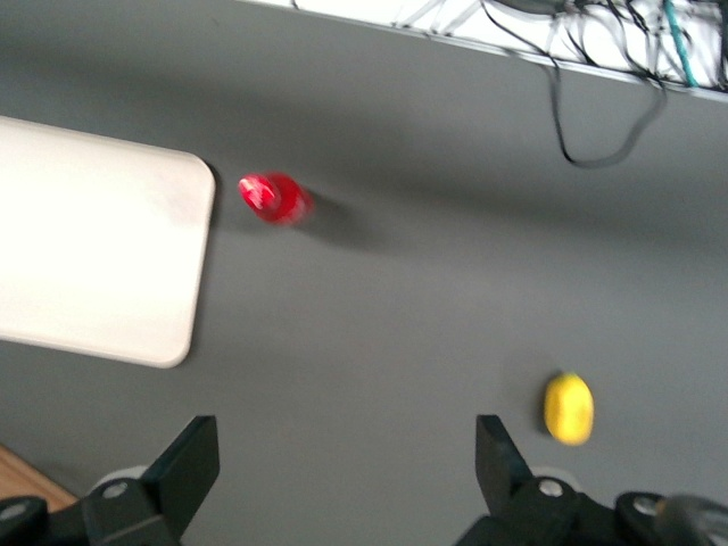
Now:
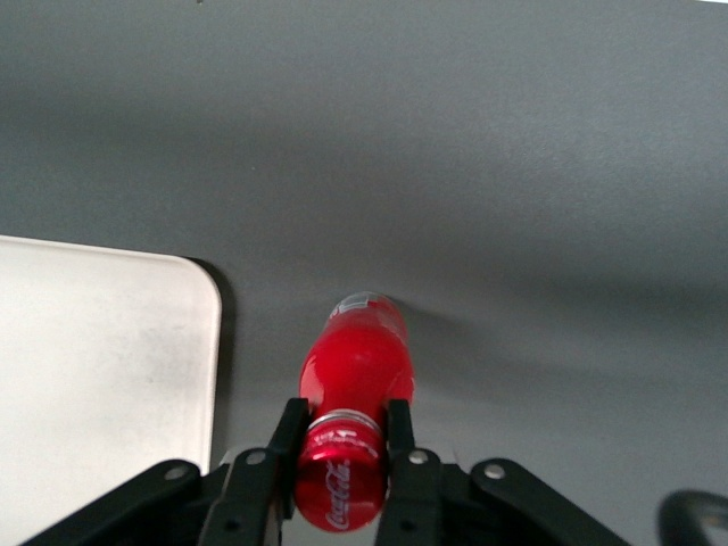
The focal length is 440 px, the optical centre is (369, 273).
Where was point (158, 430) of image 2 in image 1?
[172, 250]
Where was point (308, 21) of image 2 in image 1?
[272, 35]
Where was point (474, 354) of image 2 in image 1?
[349, 219]
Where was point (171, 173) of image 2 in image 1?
[192, 108]
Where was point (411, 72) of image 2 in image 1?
[323, 66]
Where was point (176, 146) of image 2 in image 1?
[197, 93]
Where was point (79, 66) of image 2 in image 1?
[148, 46]
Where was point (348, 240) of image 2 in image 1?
[285, 151]
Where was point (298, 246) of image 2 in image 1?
[258, 152]
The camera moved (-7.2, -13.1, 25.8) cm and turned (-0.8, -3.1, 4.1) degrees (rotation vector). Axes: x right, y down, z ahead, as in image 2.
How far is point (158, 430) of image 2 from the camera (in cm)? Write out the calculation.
Match in image 1: (172, 250)
Lens distortion: small
Corrected for the turn = (172, 250) rotated by (0.8, 3.1, -4.1) degrees = (198, 257)
Shift in y = 257 - 430 = -173 px
Pixels from centre = 257 - 273 = -16 px
Depth = (focal length × move down - pixels from centre × move ahead) / shift = (440 × (-13.1) - (-16) × 25.8) / (-173) = (-5764 - (-412.8)) / (-173) = -5351.2 / (-173) = 30.9 cm
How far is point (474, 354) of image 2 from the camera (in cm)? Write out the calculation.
Match in image 1: (349, 219)
Lens distortion: small
Corrected for the turn = (349, 219) rotated by (0.8, 3.1, -4.1) degrees = (369, 214)
Shift in y = 214 - 354 = -140 px
Pixels from centre = 214 - 273 = -59 px
Depth = (focal length × move down - pixels from centre × move ahead) / shift = (440 × (-13.1) - (-59) × 25.8) / (-140) = (-5764 - (-1522.2)) / (-140) = -4241.8 / (-140) = 30.3 cm
